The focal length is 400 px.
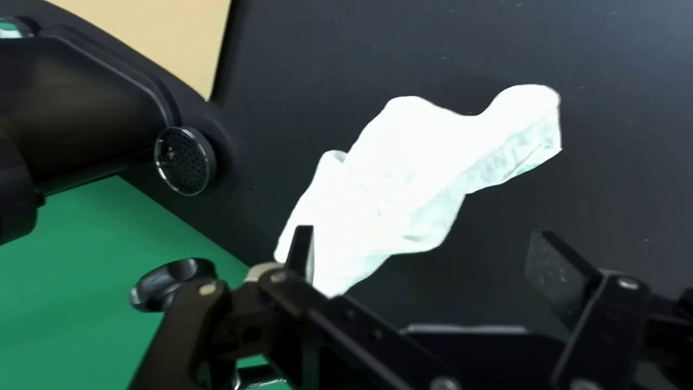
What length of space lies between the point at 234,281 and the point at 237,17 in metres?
0.34

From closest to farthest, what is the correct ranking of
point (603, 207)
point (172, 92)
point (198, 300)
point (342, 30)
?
point (198, 300) → point (603, 207) → point (342, 30) → point (172, 92)

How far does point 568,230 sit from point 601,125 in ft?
0.33

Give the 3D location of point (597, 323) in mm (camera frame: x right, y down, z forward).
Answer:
(56, 29, 90)

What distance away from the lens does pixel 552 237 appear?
14.5cm

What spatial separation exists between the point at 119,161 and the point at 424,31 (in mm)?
385

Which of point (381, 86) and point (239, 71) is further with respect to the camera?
point (239, 71)

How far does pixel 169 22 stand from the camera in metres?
0.48

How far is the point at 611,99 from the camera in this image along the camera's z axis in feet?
1.08

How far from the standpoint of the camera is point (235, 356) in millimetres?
113

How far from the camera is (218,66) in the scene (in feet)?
1.55

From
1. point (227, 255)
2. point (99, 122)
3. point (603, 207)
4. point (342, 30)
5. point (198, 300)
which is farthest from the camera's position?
point (227, 255)

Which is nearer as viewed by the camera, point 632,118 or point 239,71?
point 632,118

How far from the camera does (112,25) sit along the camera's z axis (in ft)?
1.70

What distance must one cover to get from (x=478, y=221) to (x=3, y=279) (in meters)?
0.68

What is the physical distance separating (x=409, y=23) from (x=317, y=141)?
0.16 metres

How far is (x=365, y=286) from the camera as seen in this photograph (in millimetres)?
504

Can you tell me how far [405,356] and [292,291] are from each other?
0.04 meters

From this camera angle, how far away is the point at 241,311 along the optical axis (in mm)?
110

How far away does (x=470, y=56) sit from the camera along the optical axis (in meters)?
0.36

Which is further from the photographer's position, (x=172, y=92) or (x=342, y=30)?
(x=172, y=92)

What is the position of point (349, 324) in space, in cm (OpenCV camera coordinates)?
(0.0, 2.8, 8.9)

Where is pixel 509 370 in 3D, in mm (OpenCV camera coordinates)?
(34, 37, 84)
